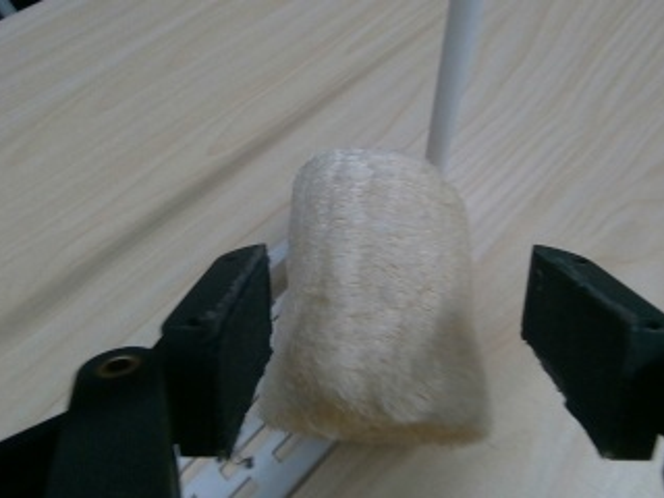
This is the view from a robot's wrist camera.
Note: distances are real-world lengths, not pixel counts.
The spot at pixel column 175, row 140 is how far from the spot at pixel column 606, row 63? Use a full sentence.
The spot at pixel column 606, row 63 and the spot at pixel column 175, row 140 are 0.239 metres apart.
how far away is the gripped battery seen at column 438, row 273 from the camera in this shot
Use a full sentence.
I'd need a view that shows the gripped battery, and this one doesn't.
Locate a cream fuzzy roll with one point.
column 376, row 301
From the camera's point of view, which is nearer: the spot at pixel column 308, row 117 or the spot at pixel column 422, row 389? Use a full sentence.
In this photo, of the spot at pixel column 308, row 117 and the spot at pixel column 422, row 389, the one closer to the camera is the spot at pixel column 422, row 389.
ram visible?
no
